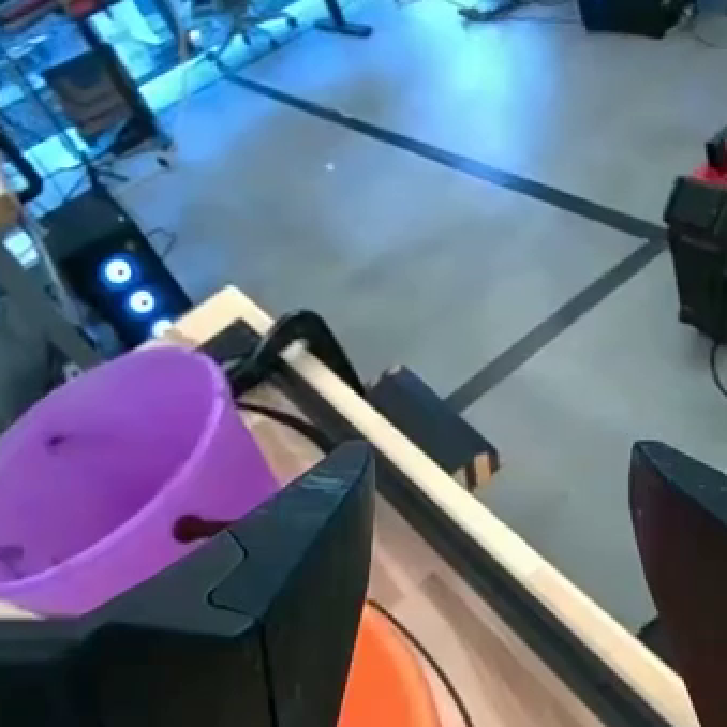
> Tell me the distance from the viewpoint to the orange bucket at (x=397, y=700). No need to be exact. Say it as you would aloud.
two hundred forty-seven millimetres
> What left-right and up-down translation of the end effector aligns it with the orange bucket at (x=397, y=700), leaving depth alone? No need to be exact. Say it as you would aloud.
left by thirty-one millimetres; down by one hundred forty-four millimetres
